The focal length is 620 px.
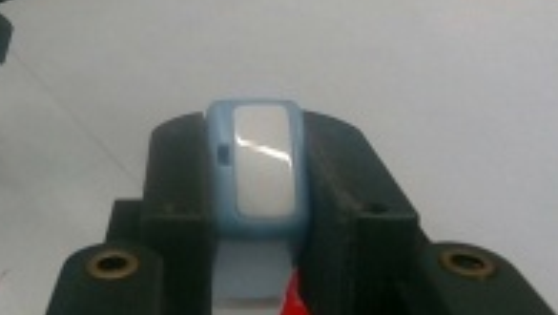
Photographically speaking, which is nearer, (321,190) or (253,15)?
(321,190)

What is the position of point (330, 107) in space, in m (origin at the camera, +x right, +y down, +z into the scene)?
(0.027, -0.028, 0.352)

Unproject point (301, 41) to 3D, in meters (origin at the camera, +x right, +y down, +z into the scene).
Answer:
(0.014, -0.075, 0.405)

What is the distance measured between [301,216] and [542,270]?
0.203 m

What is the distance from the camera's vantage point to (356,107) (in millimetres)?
350

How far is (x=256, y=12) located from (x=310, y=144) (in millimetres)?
363

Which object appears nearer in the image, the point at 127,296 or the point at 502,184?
the point at 127,296

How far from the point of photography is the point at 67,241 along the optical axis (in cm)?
28.7

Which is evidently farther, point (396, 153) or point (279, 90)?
point (279, 90)

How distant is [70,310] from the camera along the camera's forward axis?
61 millimetres

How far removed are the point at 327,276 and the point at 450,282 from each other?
0.017m

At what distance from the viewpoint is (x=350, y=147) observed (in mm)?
93

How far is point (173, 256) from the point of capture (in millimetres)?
74

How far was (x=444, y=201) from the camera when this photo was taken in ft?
0.962

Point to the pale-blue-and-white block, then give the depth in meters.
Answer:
[256, 164], 0.091 meters

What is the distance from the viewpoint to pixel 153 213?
73mm

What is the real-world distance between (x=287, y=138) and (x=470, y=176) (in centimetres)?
22.9

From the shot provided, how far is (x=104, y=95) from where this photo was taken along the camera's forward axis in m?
0.378
